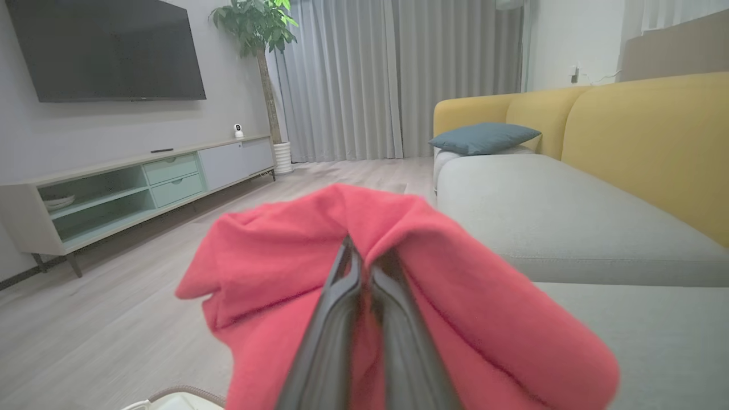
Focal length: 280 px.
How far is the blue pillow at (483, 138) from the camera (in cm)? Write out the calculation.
Real size ≈ 63.3 cm
Endpoints: (431, 144), (540, 132)
Size in pixels = √((540 − 431)² + (144 − 132)²) = 110 px
Depth = focal length × real size / size in pixels = 280 × 63.3 / 110 = 161.1 cm
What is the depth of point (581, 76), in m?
1.765
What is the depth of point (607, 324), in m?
0.319
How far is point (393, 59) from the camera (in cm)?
334.6
